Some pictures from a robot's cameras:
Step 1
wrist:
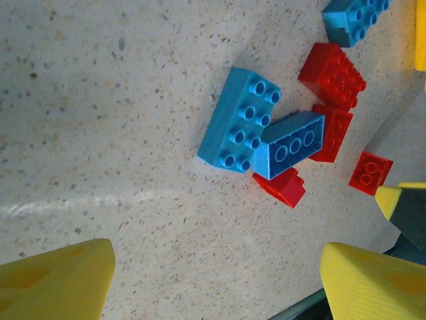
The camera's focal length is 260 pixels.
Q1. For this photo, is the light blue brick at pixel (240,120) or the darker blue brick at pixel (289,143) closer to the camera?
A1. The light blue brick

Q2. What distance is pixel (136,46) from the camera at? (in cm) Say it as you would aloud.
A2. Thirteen centimetres

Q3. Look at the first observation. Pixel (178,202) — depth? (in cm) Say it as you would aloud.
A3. Eighteen centimetres

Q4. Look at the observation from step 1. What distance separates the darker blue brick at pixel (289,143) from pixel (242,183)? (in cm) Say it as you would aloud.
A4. Five centimetres

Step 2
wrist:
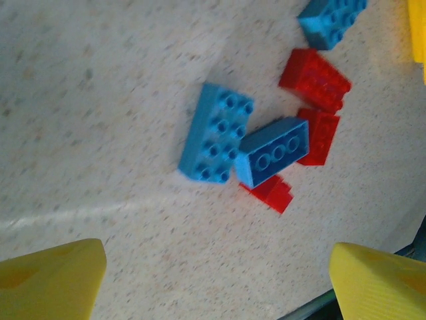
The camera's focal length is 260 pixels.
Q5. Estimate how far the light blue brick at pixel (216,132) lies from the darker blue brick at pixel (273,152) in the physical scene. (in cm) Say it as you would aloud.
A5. Six centimetres

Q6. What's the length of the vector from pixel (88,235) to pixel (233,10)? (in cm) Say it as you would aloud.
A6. Seventeen centimetres

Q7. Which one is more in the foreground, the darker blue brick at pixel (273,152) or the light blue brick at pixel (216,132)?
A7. The light blue brick

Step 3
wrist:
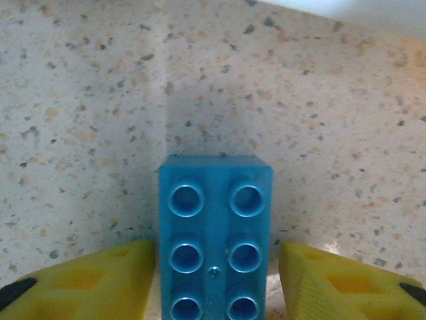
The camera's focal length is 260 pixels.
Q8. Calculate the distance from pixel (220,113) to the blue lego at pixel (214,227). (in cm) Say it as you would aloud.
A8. Four centimetres

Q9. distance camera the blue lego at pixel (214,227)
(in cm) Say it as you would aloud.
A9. Seven centimetres

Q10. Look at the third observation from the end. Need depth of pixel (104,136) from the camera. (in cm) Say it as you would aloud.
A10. Fourteen centimetres

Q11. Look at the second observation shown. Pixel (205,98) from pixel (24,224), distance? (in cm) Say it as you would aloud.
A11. Thirteen centimetres

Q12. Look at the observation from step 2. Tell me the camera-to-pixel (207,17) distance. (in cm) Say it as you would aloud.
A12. Sixteen centimetres

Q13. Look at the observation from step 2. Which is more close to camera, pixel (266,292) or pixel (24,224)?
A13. Pixel (24,224)

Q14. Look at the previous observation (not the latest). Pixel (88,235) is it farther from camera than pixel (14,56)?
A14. Yes

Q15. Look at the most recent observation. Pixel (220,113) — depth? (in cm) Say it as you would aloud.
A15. Nine centimetres

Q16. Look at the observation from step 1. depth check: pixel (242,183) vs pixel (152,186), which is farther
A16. Pixel (242,183)

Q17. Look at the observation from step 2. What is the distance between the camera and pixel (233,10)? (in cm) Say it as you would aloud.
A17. Seventeen centimetres

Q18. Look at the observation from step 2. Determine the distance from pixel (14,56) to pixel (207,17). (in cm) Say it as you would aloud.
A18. Ten centimetres

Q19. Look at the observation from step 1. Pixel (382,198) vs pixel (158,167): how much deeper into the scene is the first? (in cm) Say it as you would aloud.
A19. Eleven centimetres

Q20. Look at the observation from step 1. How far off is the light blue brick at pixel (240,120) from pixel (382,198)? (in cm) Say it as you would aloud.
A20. Twenty-one centimetres

